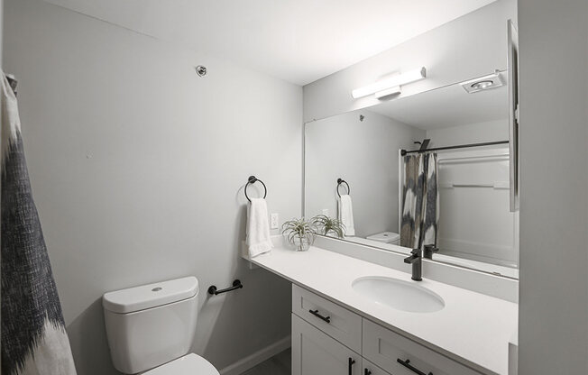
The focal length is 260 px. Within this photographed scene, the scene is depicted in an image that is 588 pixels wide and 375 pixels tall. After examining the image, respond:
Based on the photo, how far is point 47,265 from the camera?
2.81 feet

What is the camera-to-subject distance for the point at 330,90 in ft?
6.74

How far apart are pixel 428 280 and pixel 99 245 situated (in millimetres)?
1801

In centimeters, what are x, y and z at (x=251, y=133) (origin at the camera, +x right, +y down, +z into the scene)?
(-33, -41, 196)

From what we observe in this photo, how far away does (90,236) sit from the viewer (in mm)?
1353

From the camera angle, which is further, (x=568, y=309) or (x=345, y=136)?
(x=345, y=136)

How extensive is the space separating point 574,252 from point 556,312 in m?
0.14

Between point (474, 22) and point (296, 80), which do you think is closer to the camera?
point (474, 22)

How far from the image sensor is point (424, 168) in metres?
1.54

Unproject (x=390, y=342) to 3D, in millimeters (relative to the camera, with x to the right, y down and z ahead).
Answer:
(378, 613, 1005)

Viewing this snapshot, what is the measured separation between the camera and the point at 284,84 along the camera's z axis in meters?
2.17

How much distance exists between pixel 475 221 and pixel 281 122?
1518 millimetres

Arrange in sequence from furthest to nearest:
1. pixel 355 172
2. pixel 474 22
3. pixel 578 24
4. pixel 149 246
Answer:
pixel 355 172 > pixel 149 246 > pixel 474 22 > pixel 578 24

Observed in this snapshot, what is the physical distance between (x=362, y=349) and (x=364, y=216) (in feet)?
2.97

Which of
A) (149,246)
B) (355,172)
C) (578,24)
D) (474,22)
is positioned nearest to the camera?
(578,24)

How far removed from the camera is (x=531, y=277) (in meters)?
0.61

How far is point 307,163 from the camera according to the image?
2.26 meters

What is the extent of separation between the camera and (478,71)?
129 cm

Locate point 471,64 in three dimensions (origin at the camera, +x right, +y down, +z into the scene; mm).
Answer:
(913, -634, 1313)

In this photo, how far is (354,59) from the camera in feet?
5.92

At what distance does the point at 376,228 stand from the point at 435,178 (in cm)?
50

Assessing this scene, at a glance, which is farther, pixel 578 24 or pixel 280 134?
pixel 280 134

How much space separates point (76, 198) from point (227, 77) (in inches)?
46.7
